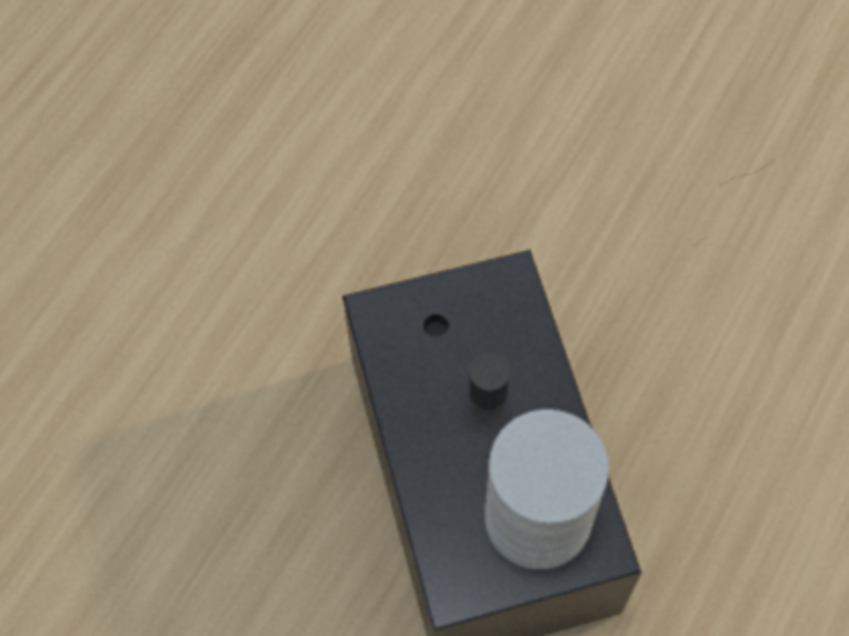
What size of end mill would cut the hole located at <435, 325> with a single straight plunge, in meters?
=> 0.005
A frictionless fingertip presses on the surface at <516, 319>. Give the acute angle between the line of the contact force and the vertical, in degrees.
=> 0
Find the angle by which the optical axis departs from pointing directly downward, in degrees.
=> 26
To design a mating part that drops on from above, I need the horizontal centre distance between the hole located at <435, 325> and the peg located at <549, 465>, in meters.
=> 0.043
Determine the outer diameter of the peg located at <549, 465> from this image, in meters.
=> 0.020
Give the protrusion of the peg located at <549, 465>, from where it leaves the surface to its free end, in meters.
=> 0.029
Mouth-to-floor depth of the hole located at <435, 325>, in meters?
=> 0.004
